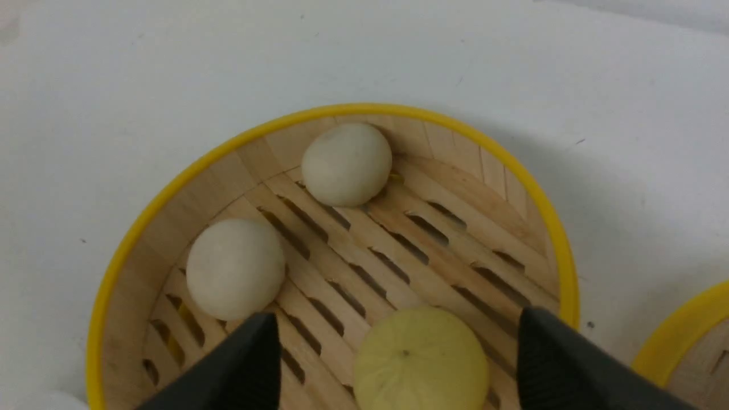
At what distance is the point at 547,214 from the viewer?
0.759 feet

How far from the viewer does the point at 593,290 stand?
27.7cm

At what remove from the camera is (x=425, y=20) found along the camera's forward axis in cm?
45.4

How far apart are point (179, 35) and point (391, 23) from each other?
22.6 centimetres

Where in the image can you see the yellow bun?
[420, 359]

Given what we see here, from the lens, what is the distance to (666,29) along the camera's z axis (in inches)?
15.04

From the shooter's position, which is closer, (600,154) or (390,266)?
(390,266)

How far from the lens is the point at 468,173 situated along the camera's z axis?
287 millimetres

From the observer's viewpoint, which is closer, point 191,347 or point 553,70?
point 191,347

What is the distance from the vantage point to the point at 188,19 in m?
0.55

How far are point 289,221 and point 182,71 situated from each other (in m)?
0.26

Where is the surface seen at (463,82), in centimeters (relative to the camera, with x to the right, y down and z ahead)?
(6.7, -10.0, 39.3)

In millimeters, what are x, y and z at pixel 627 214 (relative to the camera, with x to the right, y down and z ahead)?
(145, 0, 299)

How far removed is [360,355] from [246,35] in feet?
1.27

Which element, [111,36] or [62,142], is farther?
[111,36]

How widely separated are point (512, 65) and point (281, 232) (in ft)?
0.72

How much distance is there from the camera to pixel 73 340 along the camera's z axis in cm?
32.7

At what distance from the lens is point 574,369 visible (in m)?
0.09
